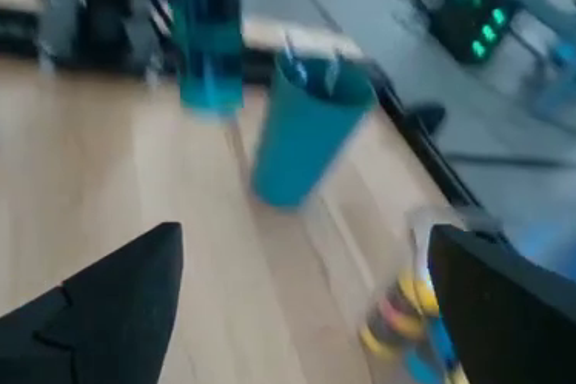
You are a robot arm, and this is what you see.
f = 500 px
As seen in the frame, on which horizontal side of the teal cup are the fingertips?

Left

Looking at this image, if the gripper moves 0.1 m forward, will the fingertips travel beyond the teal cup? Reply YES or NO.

NO

